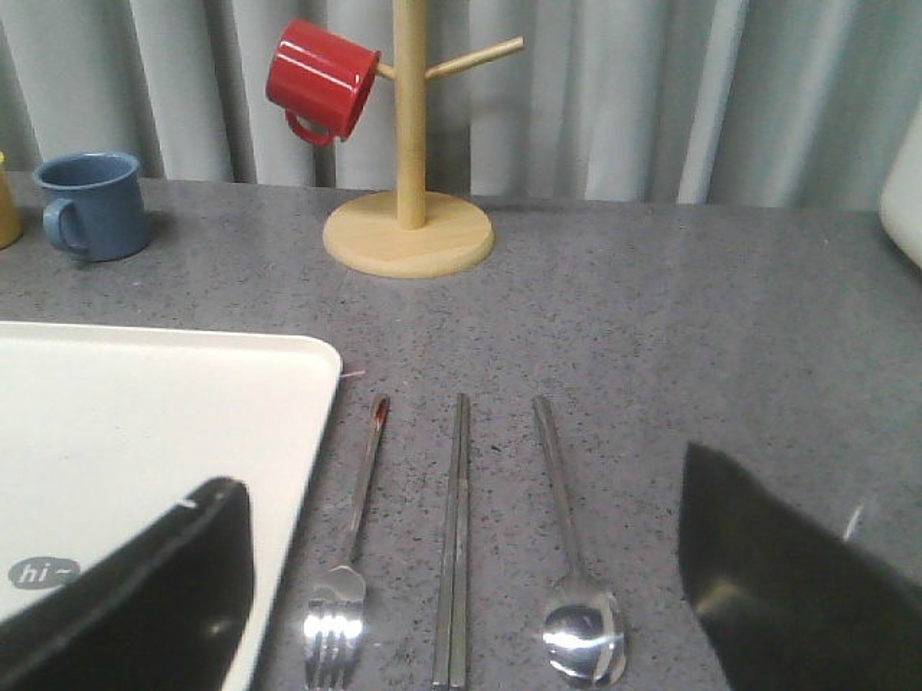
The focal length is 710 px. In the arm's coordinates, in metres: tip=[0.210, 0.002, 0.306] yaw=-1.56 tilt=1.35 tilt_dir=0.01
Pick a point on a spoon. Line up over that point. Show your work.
Spoon: pixel (584, 625)
Spot straight below the gripper: below the image
Error right in the image: about 0.046 m
Error up in the image: about 0.115 m
Image right, in the arm's axes = (cos(yaw), sin(yaw)) = (cos(-1.56), sin(-1.56)) = (0.011, -1.000)
Image up, in the arm's axes = (-sin(yaw), cos(yaw)) = (1.000, 0.011)
Move = error right * image right + error up * image up = 0.046 * (0.011, -1.000) + 0.115 * (1.000, 0.011) = (0.116, -0.045) m
Goal = tip + move = (0.210, 0.002) + (0.116, -0.045) = (0.326, -0.043) m
Distance to move = sqrt(0.116^2 + (-0.045)^2) = 0.124 m
Lined up before the move (within 0.02 m)? 0.124 >= 0.02, so no
